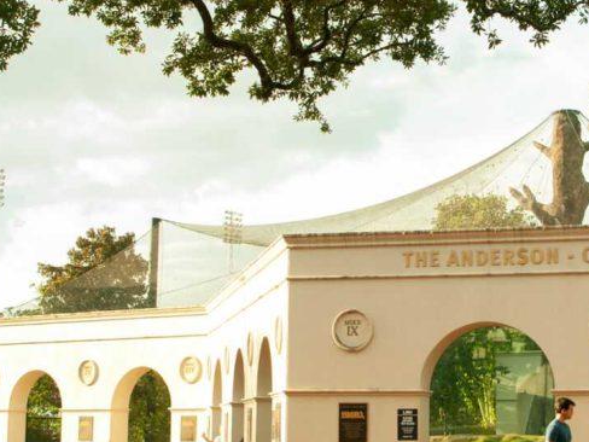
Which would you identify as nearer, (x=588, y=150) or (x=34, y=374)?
(x=588, y=150)

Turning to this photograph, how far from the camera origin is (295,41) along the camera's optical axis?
14281mm

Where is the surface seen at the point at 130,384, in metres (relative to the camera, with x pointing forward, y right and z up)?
(33.66, -3.97, -3.99)

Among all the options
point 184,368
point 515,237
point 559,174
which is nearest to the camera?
point 515,237

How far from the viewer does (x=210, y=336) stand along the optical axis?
30.9 metres

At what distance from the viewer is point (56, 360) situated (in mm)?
34333

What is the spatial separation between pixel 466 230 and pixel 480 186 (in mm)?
4513

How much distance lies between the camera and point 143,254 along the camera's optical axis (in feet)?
114

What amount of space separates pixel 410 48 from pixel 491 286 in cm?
685

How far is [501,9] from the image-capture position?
13.2 m

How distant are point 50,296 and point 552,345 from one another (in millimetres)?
18713

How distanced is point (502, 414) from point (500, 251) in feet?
22.1

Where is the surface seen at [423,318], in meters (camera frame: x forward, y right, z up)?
(20.54, 1.95, -1.48)

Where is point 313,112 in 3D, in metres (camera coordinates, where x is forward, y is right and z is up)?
(15.49, 0.22, 1.23)

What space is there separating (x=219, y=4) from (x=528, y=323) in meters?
7.78

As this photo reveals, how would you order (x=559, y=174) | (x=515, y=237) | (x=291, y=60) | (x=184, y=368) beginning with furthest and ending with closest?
(x=184, y=368) → (x=559, y=174) → (x=515, y=237) → (x=291, y=60)

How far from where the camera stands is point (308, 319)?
21.0 m

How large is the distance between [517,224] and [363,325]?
593 cm

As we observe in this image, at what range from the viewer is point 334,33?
47.3ft

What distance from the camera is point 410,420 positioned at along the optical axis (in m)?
20.4

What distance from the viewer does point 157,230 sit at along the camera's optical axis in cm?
3456

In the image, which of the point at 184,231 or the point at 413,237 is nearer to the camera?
the point at 413,237

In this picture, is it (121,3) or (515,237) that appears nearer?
(121,3)
